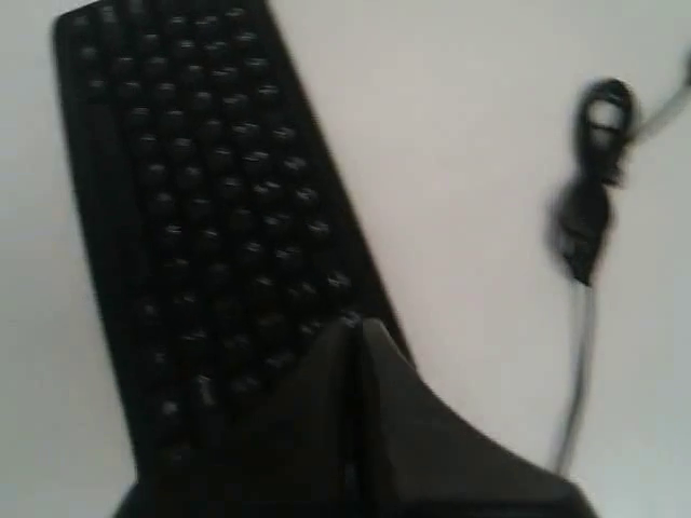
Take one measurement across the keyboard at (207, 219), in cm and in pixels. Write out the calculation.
True size ≈ 13.9 cm
Endpoints: (87, 248), (343, 188)
Size in the image = sqrt((343 - 87)^2 + (248 - 188)^2) = 263 px
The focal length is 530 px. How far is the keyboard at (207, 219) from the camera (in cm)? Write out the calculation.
Depth = focal length * true size / size in the image = 530 * 13.9 / 263 = 28.0 cm
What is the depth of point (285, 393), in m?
0.083
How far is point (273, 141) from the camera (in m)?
0.287
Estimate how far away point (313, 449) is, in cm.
6.5
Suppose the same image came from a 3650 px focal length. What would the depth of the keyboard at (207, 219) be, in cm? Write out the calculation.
Depth = focal length * true size / size in the image = 3650 * 13.9 / 263 = 192.9 cm
